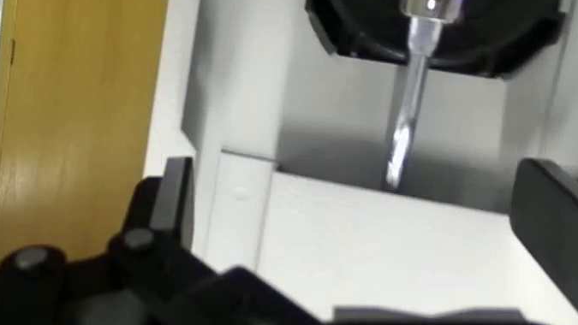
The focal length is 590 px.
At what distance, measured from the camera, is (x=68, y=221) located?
2.482 m

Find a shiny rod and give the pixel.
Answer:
(405, 115)

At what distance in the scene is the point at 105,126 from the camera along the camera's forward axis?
7.940 ft

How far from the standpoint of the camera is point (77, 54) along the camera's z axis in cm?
237.5

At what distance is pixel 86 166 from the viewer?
2445 mm

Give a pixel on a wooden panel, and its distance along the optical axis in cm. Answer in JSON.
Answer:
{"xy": [94, 12], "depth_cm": 235.1}
